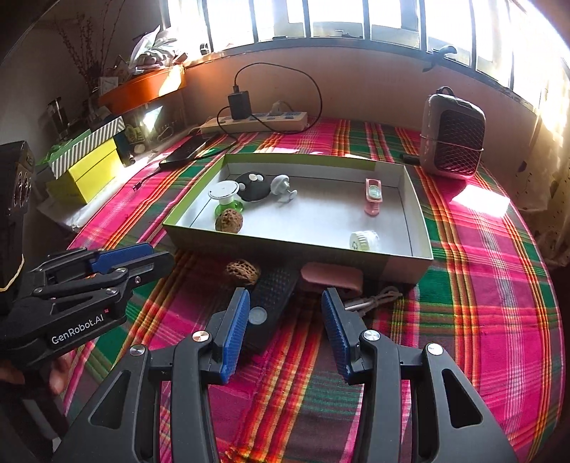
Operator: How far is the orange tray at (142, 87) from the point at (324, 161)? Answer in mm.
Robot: Roughly 485 mm.
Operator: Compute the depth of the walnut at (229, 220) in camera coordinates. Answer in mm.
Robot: Roughly 202 mm.
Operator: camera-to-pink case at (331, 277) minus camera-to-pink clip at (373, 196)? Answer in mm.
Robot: Roughly -57 mm.
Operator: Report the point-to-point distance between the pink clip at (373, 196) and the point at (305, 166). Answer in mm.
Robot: Roughly 99 mm.
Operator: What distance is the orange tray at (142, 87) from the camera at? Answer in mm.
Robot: Roughly 352 mm.
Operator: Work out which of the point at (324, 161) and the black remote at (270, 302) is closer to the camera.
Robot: The black remote at (270, 302).
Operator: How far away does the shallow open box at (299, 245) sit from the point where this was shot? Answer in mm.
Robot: Roughly 160 mm.
